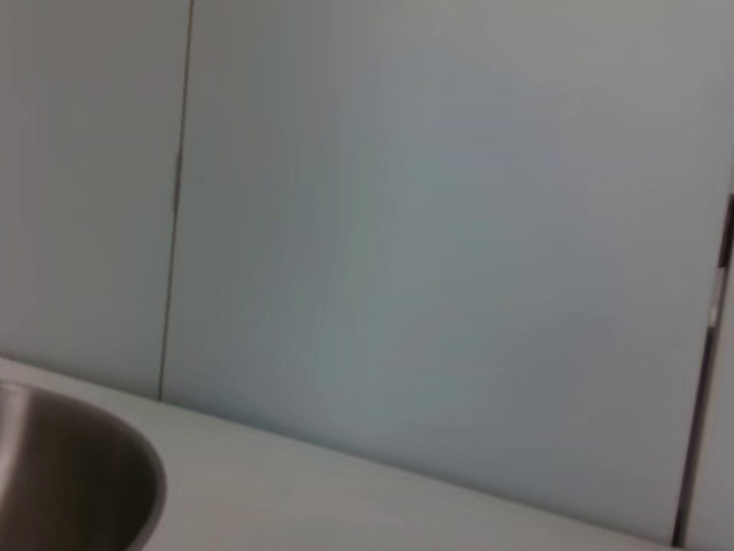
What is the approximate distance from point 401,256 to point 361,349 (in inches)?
3.13

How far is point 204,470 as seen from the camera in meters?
0.48

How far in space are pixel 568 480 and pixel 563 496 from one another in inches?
0.48

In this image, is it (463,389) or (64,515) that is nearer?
(64,515)

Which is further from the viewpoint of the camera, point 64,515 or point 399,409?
point 399,409

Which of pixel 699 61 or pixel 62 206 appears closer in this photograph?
pixel 699 61

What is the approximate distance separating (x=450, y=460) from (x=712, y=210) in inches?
9.69

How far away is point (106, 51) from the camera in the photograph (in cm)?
60.7

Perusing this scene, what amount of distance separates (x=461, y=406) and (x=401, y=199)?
0.16 m

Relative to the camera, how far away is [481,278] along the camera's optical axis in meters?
0.49

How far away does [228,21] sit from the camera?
561 mm

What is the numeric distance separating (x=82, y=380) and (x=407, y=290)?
328 mm

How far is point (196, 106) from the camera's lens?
57.8 centimetres

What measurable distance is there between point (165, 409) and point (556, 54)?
1.354 feet

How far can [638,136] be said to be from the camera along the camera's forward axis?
0.45m

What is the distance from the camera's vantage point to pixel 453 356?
19.87 inches

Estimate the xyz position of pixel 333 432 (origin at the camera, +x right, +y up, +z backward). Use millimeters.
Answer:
(-33, -123, -550)

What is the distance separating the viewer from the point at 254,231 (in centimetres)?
56.6

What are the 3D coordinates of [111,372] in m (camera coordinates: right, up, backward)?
(-0.236, -0.086, -0.628)

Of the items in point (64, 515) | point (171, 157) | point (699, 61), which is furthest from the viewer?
point (171, 157)

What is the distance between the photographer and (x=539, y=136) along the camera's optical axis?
46.9 centimetres

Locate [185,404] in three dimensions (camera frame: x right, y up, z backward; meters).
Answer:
(-0.164, -0.110, -0.604)

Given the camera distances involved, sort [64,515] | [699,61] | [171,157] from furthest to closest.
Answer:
[171,157] → [699,61] → [64,515]
